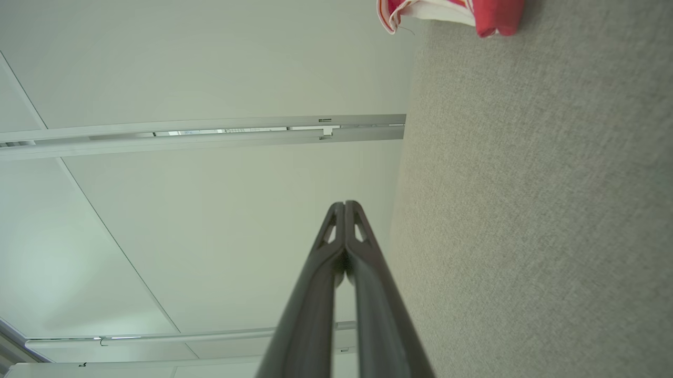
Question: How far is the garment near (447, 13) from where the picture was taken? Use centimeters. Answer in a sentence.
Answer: Looking through the camera, the garment near (447, 13) is about 18.2 cm away.

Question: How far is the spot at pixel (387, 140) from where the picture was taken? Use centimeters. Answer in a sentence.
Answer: Looking through the camera, the spot at pixel (387, 140) is about 68.5 cm away.

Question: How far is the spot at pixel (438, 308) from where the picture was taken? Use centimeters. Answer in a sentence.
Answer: Looking through the camera, the spot at pixel (438, 308) is about 29.4 cm away.

